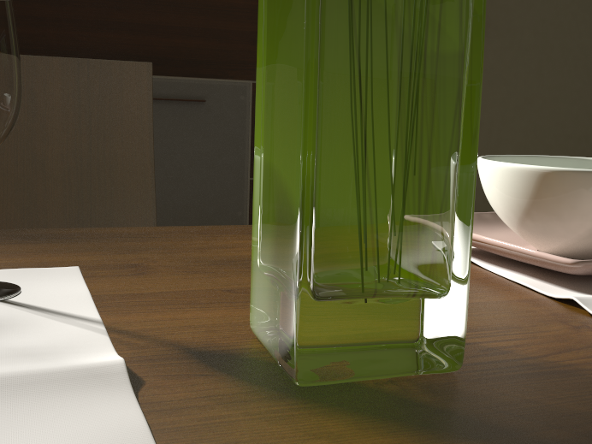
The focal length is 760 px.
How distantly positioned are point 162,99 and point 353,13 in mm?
2359

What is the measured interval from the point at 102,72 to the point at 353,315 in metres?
1.02

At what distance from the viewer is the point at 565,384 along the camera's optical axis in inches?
17.9

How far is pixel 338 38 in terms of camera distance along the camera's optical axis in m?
0.41

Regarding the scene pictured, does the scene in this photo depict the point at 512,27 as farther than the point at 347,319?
Yes

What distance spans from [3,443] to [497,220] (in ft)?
2.28

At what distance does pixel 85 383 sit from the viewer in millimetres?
426

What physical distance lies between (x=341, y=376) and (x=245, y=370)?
0.21 ft

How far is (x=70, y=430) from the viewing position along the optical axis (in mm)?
371

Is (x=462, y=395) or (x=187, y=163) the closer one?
(x=462, y=395)

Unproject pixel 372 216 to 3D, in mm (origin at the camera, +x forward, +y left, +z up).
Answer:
(432, -44, 3)

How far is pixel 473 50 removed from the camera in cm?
44

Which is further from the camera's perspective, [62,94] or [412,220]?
[62,94]

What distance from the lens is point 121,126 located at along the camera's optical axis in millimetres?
1342

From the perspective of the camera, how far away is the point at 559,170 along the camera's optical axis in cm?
71

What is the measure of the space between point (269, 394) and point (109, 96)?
1.01 m

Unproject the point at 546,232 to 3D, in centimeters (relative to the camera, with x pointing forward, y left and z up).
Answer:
(76, -25, -1)

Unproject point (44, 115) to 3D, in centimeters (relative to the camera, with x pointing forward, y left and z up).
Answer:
(131, 42, 18)

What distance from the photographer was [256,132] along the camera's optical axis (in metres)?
0.51

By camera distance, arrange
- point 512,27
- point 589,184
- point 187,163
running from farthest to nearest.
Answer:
point 512,27 > point 187,163 > point 589,184

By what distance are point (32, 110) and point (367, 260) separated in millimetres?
1013

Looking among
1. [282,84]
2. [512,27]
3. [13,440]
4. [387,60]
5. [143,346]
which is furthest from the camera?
[512,27]

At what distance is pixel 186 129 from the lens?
2764mm
